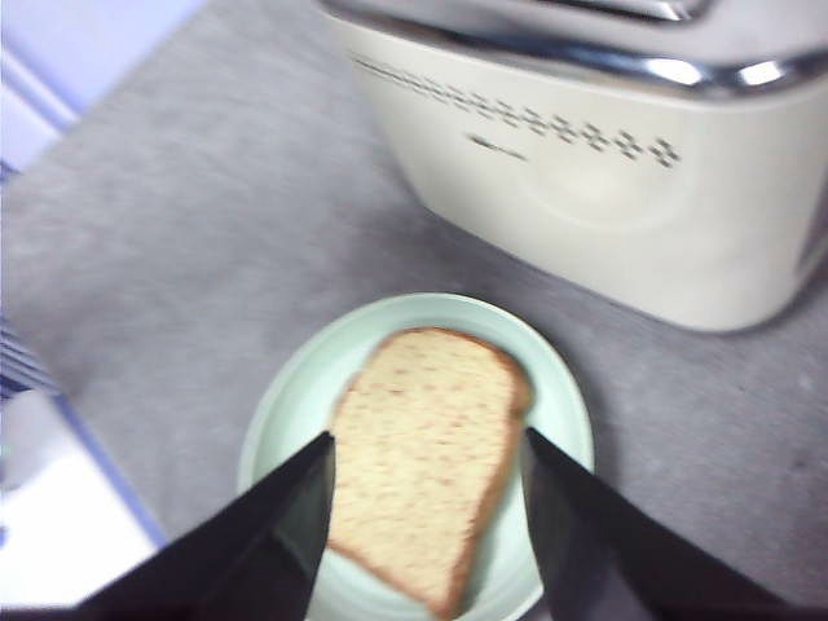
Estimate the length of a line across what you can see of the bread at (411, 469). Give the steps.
Real size ≈ 14.1 cm
Edges: (375, 574), (460, 332)
Size in the image = sqrt((460 - 375)^2 + (574 - 332)^2) = 256 px
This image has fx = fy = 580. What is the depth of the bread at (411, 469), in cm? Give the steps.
Depth = focal length * real size / size in the image = 580 * 14.1 / 256 = 31.9 cm
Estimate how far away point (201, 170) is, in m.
0.553
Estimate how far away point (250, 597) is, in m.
0.079
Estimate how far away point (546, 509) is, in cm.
10.0
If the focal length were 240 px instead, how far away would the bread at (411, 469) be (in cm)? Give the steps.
Depth = focal length * real size / size in the image = 240 * 14.1 / 256 = 13.2 cm
